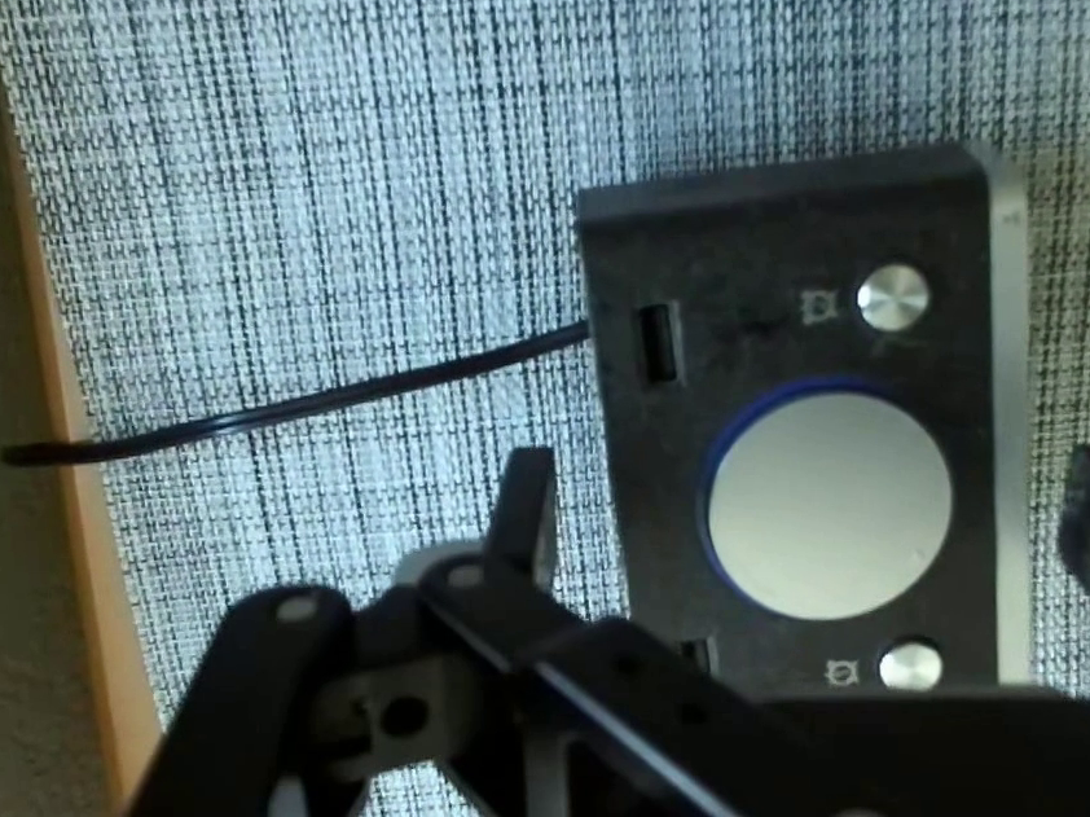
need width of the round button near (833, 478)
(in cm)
3.7 cm.
